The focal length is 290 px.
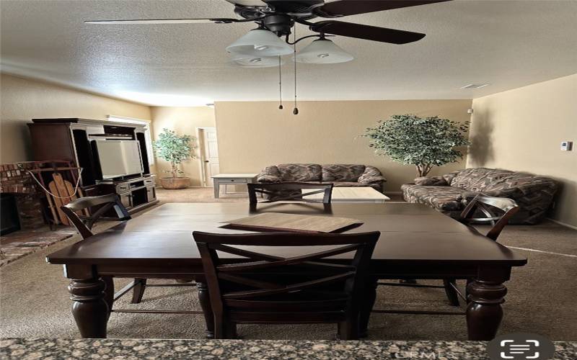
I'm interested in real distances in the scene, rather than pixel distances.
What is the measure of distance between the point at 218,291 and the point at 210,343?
558 millimetres

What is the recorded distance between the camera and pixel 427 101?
660 centimetres

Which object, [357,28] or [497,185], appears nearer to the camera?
[357,28]

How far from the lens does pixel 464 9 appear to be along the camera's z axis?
2012 mm

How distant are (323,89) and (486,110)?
3.59m

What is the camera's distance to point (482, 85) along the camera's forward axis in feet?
15.6

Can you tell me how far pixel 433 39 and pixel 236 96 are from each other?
4214 mm

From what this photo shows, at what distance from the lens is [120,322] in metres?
2.05

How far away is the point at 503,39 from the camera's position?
2.58m

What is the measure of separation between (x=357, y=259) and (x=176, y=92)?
5333mm

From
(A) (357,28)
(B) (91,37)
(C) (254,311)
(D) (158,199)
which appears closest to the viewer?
(C) (254,311)

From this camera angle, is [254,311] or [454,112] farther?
[454,112]

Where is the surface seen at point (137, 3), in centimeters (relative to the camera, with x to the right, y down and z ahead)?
(-98, -115, 192)

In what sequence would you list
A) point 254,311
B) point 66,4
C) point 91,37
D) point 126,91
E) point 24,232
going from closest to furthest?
1. point 254,311
2. point 66,4
3. point 91,37
4. point 24,232
5. point 126,91

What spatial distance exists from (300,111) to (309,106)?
9.0 inches

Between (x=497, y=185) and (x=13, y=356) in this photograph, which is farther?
(x=497, y=185)

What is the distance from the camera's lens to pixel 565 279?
2574mm

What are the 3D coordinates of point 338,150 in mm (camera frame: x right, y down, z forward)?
(1172, -700, 6871)

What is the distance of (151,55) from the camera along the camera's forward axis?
3.05 m

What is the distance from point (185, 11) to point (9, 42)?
76.3 inches

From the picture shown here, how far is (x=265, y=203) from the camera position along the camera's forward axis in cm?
244

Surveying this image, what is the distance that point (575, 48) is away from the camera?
285 centimetres

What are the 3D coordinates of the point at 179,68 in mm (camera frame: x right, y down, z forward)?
(-1347, -1383, 3646)
